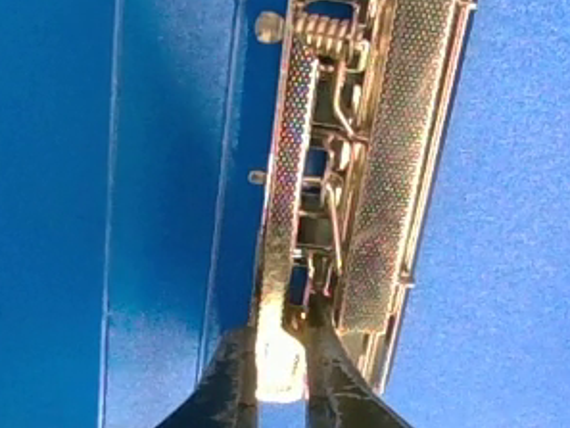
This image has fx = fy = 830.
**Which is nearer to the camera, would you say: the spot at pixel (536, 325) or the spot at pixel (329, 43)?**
The spot at pixel (329, 43).

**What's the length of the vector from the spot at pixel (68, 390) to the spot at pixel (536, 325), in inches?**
3 inches.

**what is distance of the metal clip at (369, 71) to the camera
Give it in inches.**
5 inches.

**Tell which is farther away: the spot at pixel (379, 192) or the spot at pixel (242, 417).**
The spot at pixel (379, 192).

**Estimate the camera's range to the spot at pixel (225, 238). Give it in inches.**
5 inches.

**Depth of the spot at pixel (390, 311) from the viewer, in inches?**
5 inches.

